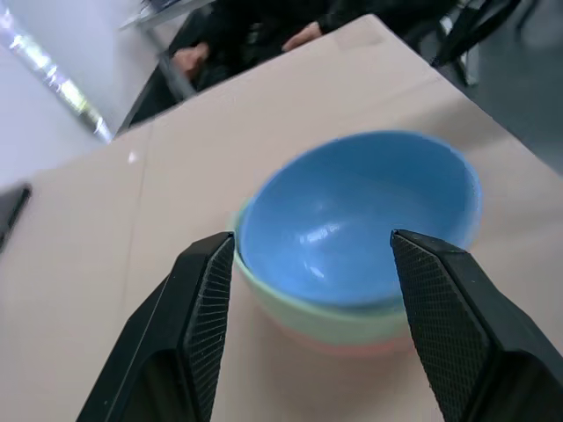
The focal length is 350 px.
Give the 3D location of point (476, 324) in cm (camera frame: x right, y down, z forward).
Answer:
(3.4, 2.0, 6.1)

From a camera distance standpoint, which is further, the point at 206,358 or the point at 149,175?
the point at 149,175

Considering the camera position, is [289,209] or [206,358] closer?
[206,358]

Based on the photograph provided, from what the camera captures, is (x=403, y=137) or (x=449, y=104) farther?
(x=449, y=104)

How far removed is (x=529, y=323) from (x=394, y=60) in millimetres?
437

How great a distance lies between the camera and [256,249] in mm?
212

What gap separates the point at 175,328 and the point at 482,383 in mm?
55

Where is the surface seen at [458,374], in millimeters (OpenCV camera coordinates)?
(34, 31, 66)

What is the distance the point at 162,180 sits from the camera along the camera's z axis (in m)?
0.45

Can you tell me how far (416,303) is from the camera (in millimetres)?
85

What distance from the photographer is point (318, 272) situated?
231mm

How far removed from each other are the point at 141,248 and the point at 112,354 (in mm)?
335

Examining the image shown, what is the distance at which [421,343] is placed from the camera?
0.08 metres

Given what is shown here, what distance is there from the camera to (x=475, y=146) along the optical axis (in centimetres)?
29.6

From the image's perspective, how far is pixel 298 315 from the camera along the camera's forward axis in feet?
0.51

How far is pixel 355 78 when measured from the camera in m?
0.44

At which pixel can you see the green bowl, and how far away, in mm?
(299, 310), 154 mm

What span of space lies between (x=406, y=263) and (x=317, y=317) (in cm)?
6.8
